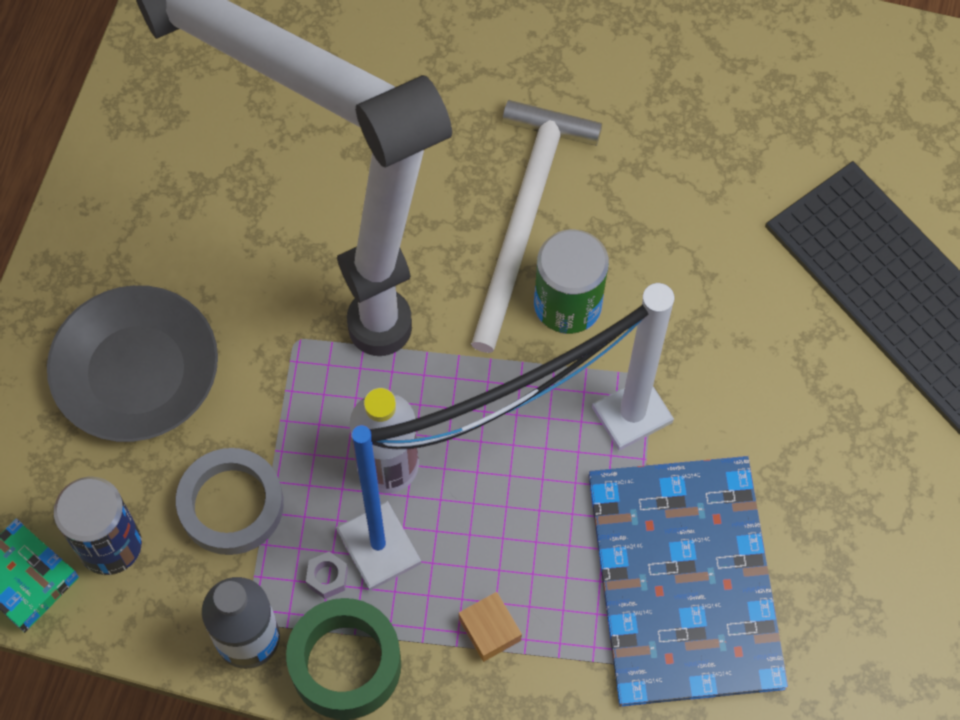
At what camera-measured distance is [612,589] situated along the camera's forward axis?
1.811m

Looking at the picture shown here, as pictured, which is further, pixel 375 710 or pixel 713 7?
pixel 713 7

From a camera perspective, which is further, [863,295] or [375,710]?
[863,295]

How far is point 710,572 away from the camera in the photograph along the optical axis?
71.58 inches

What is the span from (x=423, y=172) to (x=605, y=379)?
12.66 inches

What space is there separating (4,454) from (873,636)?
91.7cm

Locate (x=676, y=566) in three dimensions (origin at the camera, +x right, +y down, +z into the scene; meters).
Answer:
(0.199, 0.209, 1.820)

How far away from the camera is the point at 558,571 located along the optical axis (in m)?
1.833

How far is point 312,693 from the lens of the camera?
1734mm

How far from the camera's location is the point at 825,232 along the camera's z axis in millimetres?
1974

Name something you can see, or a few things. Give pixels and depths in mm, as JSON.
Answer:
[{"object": "hammer", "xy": [526, 205], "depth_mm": 1976}, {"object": "block", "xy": [490, 626], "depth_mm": 1783}]

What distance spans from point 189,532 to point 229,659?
140 mm

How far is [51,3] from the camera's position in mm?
3146

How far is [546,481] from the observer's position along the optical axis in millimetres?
1872

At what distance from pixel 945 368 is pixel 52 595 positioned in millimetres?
958

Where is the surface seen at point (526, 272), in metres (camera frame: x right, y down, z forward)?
(0.051, -0.096, 1.972)

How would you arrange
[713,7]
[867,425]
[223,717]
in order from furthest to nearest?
[223,717] → [713,7] → [867,425]

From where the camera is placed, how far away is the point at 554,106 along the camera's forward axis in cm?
205.6
